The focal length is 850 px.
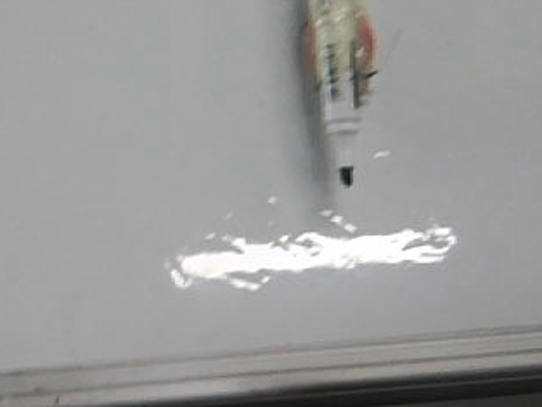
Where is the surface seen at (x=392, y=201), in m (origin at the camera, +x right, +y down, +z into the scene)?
(0.050, -0.001, 0.361)

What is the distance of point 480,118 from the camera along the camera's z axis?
1.224ft

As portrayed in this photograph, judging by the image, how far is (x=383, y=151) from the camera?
364mm

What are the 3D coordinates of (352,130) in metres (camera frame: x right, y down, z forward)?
(0.031, -0.028, 0.340)

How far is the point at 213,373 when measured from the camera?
0.336 metres

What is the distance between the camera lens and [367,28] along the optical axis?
36.2 cm

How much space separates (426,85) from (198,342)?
14.4 centimetres

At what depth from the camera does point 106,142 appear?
0.345m

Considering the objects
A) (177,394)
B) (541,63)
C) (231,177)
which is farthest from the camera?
(541,63)

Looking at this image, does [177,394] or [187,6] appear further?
[187,6]

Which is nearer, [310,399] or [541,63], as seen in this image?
[310,399]

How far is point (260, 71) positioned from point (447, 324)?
129 millimetres

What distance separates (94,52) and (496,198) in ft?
0.581

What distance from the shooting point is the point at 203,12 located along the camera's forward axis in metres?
0.361

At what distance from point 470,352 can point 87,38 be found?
0.661 ft

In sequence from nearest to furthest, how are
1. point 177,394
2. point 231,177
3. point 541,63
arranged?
point 177,394 → point 231,177 → point 541,63

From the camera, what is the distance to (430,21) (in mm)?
377

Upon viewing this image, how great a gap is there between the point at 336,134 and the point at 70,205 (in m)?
0.110

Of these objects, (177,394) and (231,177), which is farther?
(231,177)

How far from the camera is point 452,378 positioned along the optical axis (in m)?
0.351

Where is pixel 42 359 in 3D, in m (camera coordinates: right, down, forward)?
(-0.090, 0.061, 0.327)

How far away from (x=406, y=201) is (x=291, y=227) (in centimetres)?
4.9

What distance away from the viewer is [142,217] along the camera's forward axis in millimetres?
343
